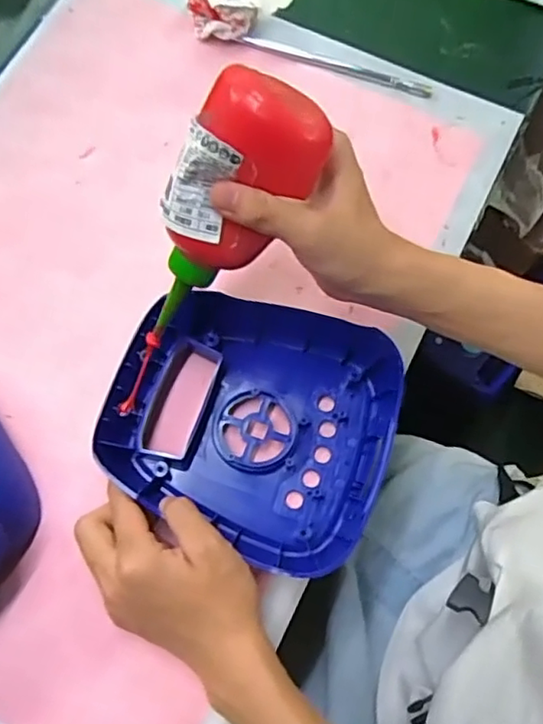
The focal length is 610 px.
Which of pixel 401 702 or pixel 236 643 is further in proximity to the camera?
pixel 401 702

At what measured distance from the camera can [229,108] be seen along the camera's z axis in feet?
1.001

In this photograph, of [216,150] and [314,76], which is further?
[314,76]

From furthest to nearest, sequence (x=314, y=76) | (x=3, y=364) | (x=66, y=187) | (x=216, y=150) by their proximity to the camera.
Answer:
1. (x=314, y=76)
2. (x=66, y=187)
3. (x=3, y=364)
4. (x=216, y=150)

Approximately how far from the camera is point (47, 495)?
1.324 feet

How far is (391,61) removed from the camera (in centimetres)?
53.9

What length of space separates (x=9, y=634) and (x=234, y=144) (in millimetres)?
315

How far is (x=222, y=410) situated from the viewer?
413mm

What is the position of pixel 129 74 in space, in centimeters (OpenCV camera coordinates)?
(-12.0, -24.1, 53.1)

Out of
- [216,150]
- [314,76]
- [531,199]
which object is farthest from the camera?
[531,199]

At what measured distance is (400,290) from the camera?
0.364m

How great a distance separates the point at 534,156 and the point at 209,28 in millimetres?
672

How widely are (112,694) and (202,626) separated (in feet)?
0.294

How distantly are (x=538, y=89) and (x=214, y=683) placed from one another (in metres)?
0.531

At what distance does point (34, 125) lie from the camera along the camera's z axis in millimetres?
502

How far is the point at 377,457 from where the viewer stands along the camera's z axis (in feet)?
1.324

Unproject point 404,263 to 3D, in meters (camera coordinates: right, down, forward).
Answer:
(0.076, -0.056, 0.362)

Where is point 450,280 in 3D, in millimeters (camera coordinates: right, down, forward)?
(105, -47, 366)

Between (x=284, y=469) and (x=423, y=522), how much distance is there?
0.663 ft

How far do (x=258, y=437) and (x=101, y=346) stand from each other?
0.137 m

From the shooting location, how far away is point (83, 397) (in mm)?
433

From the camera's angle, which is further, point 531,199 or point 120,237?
point 531,199

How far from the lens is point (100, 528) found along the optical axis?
0.355 metres
